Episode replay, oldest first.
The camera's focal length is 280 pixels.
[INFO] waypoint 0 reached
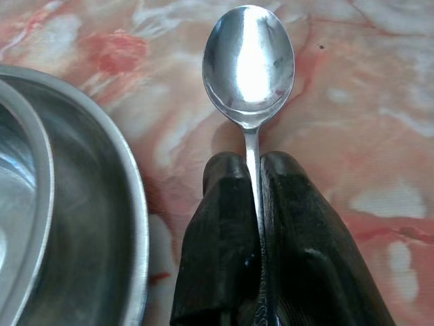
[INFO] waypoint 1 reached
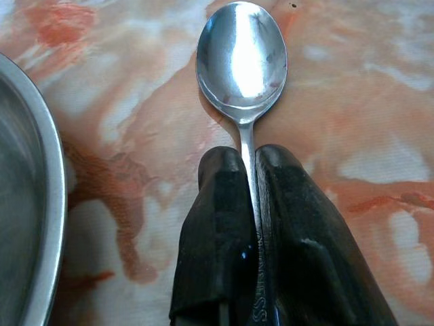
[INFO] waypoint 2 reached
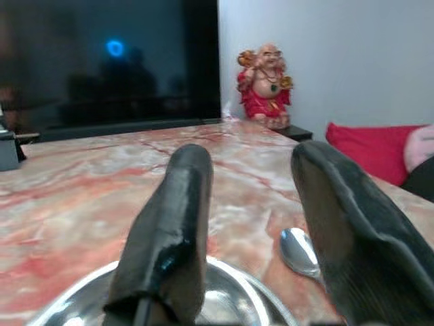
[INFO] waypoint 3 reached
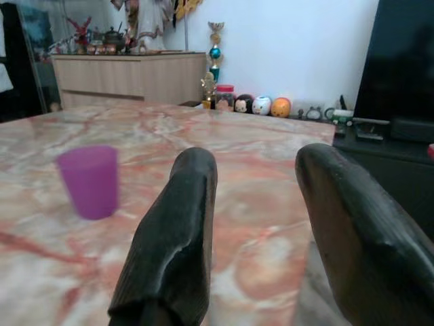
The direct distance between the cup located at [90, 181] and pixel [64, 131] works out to 49.1 cm.
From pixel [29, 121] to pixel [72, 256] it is 70.3 cm.
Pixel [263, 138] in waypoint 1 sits 11.8 cm from the camera.
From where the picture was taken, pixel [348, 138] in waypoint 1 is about 11.5 cm away.
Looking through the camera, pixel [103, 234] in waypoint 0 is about 12.9 cm away.
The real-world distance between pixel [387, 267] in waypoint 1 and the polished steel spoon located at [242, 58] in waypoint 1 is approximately 10.8 cm.
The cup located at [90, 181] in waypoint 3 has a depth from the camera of 32.7 cm.
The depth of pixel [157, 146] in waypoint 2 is 71.5 cm.
